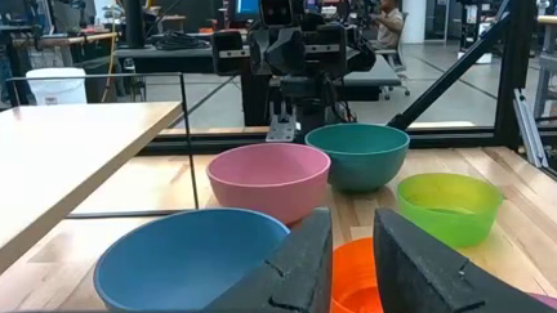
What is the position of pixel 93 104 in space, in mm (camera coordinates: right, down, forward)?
(-214, -61, 507)

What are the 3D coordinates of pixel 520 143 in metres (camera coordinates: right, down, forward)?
(0.439, -0.023, 0.718)

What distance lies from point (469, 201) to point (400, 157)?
10.6 cm

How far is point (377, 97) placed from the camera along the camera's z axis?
1.154 metres

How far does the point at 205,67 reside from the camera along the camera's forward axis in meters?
1.190

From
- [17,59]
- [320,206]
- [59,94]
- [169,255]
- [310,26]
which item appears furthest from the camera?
[17,59]

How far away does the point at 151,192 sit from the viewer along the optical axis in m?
0.628

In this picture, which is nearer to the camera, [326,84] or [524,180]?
[524,180]

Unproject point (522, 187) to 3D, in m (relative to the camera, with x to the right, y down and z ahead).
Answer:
(0.352, 0.045, 0.569)

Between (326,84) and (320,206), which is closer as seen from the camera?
(320,206)

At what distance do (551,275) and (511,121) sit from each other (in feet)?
1.375

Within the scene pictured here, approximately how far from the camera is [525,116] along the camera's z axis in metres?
0.686

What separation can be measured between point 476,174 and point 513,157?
0.115 metres

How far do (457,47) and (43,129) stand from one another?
414.3 cm

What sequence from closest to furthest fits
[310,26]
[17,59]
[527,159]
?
[310,26]
[527,159]
[17,59]

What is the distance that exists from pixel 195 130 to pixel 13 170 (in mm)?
580

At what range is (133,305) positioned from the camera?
335mm

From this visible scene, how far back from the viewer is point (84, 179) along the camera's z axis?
0.943 ft

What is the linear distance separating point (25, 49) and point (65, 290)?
485.1cm

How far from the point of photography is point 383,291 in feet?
0.301

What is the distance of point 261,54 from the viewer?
0.527 metres

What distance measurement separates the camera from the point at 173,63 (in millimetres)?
1200

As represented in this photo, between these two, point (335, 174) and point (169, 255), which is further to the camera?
point (335, 174)
